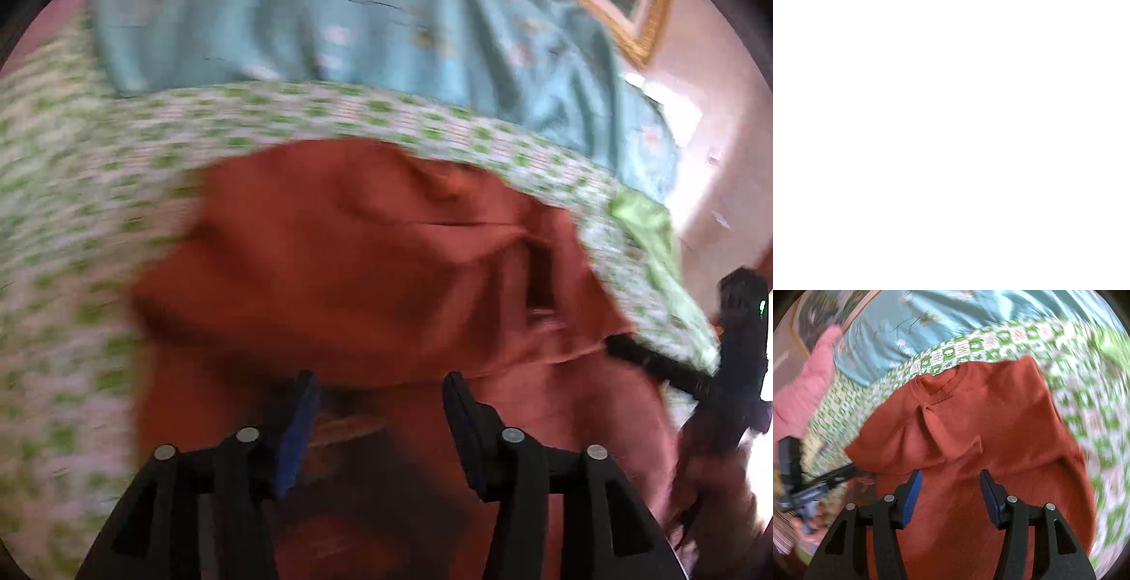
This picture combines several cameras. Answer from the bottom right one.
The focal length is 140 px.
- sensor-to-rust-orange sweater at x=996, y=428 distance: 18 centimeters
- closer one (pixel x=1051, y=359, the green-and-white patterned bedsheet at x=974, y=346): pixel x=1051, y=359
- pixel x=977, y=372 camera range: 26 centimeters
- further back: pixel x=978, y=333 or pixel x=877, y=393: pixel x=877, y=393
